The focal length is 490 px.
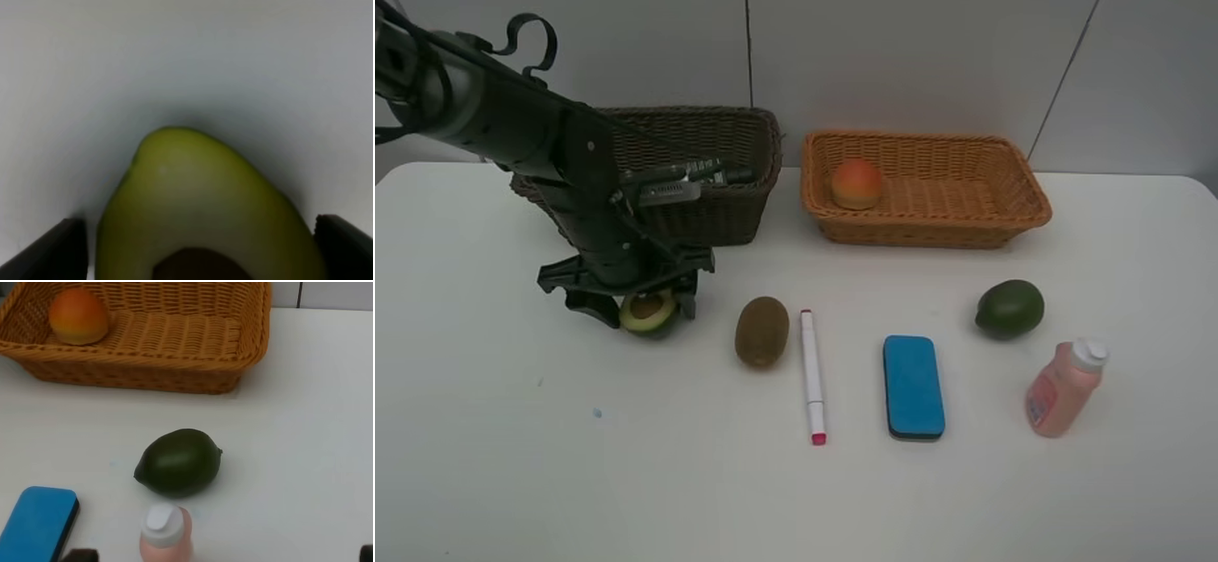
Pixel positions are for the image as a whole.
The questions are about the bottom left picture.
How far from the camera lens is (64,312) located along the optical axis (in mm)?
574

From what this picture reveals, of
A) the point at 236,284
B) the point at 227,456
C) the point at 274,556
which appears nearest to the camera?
the point at 274,556

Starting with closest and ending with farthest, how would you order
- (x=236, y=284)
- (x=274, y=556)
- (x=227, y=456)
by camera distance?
(x=274, y=556) < (x=227, y=456) < (x=236, y=284)

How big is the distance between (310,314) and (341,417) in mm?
177

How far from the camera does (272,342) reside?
23.28 inches

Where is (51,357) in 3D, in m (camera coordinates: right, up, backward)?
(-0.130, 0.062, -0.494)

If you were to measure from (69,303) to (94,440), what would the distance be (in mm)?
174

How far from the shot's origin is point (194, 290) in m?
0.597

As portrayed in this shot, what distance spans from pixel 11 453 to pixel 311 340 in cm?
35.5

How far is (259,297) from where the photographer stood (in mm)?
539

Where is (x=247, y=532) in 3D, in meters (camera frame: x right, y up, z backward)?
(0.052, -0.094, -0.420)

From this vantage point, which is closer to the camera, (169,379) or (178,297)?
(169,379)

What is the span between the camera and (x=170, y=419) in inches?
20.25

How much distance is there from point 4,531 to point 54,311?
0.271 metres

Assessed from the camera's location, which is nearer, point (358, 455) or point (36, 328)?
point (358, 455)

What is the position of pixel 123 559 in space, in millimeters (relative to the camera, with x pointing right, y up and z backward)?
(-52, -114, -409)

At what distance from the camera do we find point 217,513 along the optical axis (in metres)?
0.434

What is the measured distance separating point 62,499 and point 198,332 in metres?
0.273

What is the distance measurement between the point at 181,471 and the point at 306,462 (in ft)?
0.420

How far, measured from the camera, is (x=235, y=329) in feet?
1.987

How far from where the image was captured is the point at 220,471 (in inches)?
18.33

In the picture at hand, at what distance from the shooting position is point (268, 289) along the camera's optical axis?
545 millimetres
